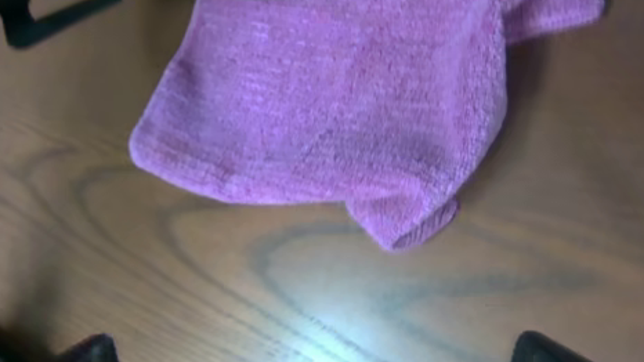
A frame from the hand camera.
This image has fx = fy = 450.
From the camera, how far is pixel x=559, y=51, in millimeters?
245 millimetres

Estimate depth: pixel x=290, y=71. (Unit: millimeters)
313 millimetres

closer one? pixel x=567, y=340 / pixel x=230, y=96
pixel x=567, y=340

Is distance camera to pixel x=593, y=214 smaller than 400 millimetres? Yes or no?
yes

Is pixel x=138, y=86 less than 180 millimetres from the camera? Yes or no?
no

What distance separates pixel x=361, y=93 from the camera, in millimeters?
286 millimetres

